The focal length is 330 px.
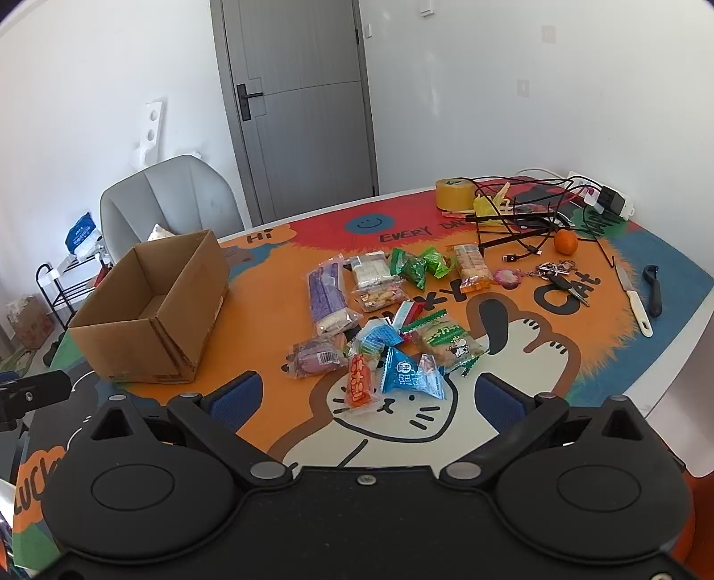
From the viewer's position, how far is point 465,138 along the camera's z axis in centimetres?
110.7

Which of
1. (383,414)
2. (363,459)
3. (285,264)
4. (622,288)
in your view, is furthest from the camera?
(285,264)

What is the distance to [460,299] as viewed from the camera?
407 mm

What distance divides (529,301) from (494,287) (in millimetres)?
51

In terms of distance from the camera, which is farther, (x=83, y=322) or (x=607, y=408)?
(x=83, y=322)

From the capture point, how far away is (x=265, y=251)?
0.572m

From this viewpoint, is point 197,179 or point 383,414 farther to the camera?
point 197,179

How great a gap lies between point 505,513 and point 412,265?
1.273 feet

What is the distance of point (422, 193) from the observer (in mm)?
724

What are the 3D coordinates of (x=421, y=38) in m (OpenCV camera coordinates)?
(0.228, -1.072, 1.083)

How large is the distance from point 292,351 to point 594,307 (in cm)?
38.0

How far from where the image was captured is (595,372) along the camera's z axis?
284 millimetres

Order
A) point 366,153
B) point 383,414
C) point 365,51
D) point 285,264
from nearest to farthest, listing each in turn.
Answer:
1. point 383,414
2. point 285,264
3. point 365,51
4. point 366,153

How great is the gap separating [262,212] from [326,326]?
182.8 centimetres

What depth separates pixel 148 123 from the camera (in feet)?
4.602

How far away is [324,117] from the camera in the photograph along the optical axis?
181.2cm

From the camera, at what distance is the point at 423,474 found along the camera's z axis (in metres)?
0.056

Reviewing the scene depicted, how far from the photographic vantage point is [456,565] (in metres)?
0.034

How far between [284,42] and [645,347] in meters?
2.080

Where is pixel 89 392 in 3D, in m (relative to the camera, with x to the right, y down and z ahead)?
(-0.373, 0.132, 0.317)

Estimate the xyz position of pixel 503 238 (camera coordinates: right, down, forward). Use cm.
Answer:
(21.8, -8.9, 50.0)

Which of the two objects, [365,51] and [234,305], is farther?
[365,51]

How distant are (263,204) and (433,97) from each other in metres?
1.232
